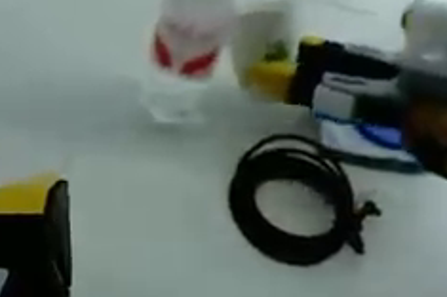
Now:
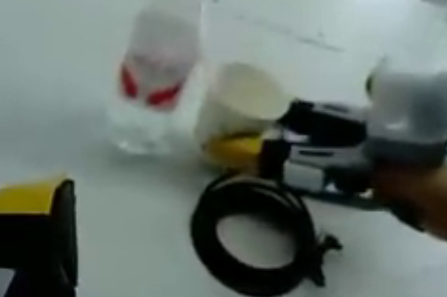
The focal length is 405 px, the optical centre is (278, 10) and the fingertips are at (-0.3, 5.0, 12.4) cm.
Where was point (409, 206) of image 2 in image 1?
[440, 149]
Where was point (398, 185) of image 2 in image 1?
[431, 125]
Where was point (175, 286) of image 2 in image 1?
[210, 256]
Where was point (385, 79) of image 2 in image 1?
[420, 11]
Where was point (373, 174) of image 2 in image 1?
[407, 109]
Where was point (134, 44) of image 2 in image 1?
[166, 12]
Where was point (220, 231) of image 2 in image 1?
[258, 198]
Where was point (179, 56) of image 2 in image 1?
[212, 22]
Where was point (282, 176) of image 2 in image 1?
[319, 137]
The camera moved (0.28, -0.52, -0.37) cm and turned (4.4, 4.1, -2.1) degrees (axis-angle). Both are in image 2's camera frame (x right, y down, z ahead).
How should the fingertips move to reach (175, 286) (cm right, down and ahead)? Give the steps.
Match in image 1: (210, 256)
Lens distortion: too large to triangulate
Estimated depth ≈ 22.6 cm
Right of the camera ≈ -7.1 cm
Down from the camera ≈ 19.0 cm
Offset = (right, down, depth) − fingertips = (-7.1, 19.0, 22.6) − (-0.3, 5.0, 12.4) = (-6.8, 14.0, 10.2) cm
Would the fingertips close on that exact spot? no
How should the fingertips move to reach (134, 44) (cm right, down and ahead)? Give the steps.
Match in image 1: (166, 12)
Lens distortion: small
Without the rotation = (166, 12) rotated by (-4.4, -4.1, 2.1) degrees = (133, 39)
Disparity in y = 39 − 44 = -5 px, too small to triangulate
Estimated depth ≈ 27.0 cm
Right of the camera ≈ -10.1 cm
Down from the camera ≈ 2.4 cm
Offset = (right, down, depth) − fingertips = (-10.1, 2.4, 27.0) − (-0.3, 5.0, 12.4) = (-9.8, -2.6, 14.6) cm
Would the fingertips close on that exact spot? no
